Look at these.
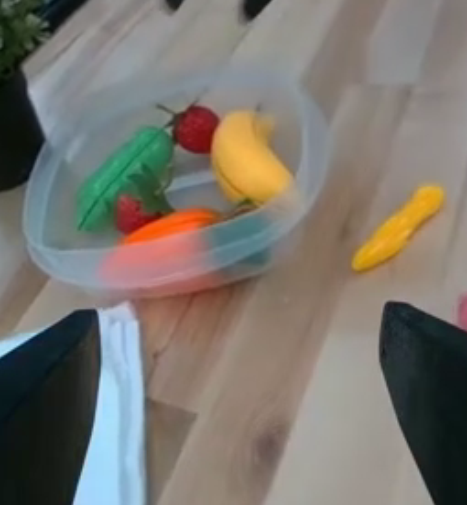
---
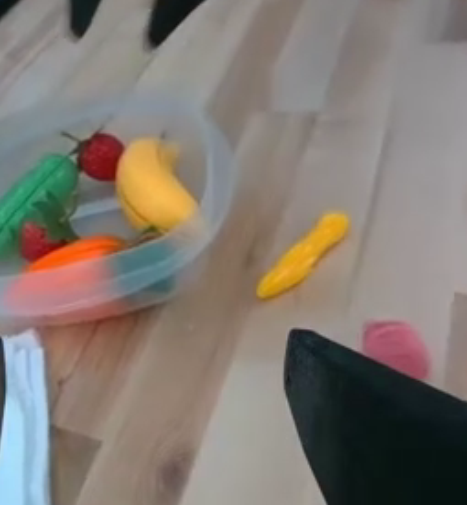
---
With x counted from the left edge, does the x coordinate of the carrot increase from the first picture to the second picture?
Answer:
no
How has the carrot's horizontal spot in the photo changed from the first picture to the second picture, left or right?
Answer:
left
